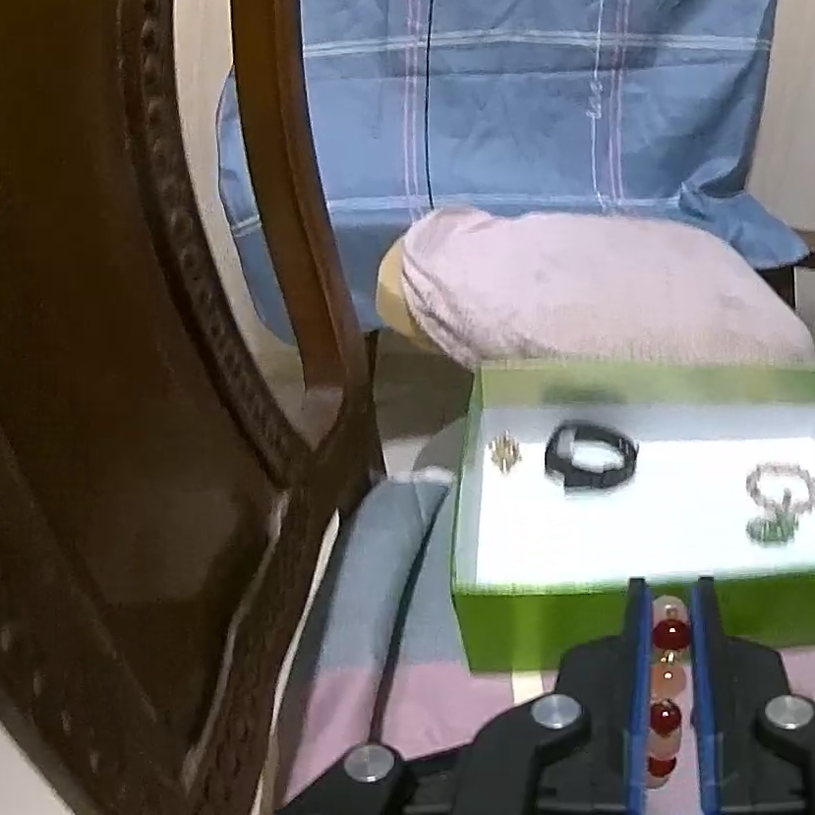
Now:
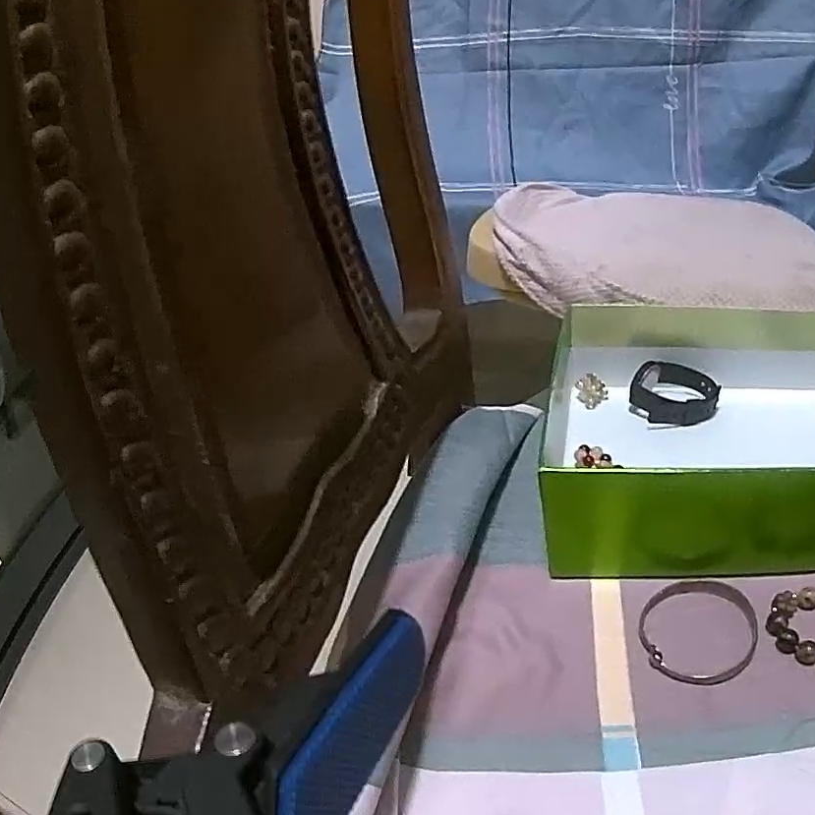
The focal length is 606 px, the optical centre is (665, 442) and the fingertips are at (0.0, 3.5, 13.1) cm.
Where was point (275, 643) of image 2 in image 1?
[213, 805]
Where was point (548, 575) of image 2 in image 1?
[467, 673]
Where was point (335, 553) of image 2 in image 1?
[255, 693]
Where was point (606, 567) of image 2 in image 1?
[526, 661]
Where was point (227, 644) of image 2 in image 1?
out of view
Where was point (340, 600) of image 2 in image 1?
[267, 732]
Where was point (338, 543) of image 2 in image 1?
[256, 682]
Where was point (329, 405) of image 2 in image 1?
[226, 524]
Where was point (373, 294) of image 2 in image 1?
[265, 399]
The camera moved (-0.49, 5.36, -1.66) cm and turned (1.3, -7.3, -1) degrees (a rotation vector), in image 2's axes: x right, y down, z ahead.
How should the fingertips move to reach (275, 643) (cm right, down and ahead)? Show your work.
Match in image 1: (213, 805)
Lens distortion: too large to triangulate
Estimated depth ≈ 16.1 cm
Right of the camera ≈ -12.8 cm
Down from the camera ≈ 6.6 cm
Offset = (right, down, depth) - fingertips = (-12.8, 6.6, 16.1) - (0.0, 3.5, 13.1) = (-12.8, 3.1, 3.0) cm
Between the fingers? no
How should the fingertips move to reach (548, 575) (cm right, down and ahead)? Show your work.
Match in image 1: (467, 673)
Lens distortion: too large to triangulate
Estimated depth ≈ 31.0 cm
Right of the camera ≈ -6.2 cm
Down from the camera ≈ 7.0 cm
Offset = (right, down, depth) - fingertips = (-6.2, 7.0, 31.0) - (0.0, 3.5, 13.1) = (-6.2, 3.5, 17.9) cm
Between the fingers? no
